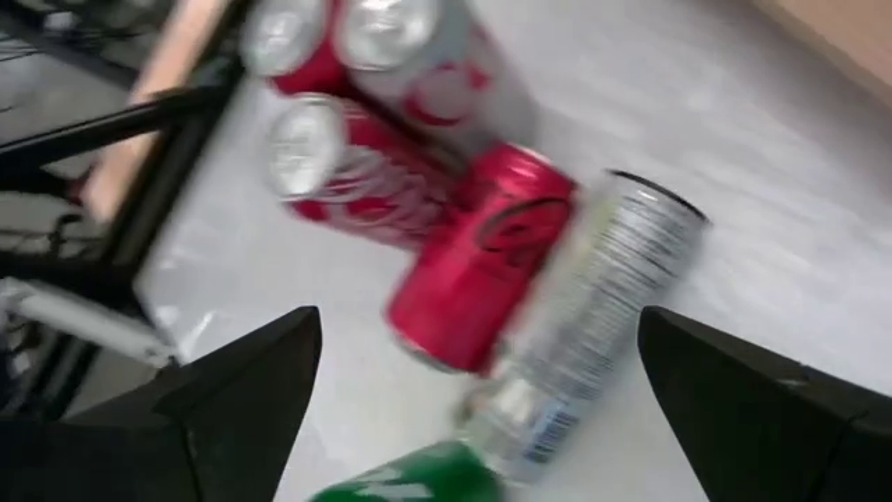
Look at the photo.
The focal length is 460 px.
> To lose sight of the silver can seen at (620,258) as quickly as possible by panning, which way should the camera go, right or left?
left
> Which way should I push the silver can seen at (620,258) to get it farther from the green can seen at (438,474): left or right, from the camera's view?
right
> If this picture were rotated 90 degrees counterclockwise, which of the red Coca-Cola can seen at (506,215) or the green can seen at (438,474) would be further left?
the red Coca-Cola can
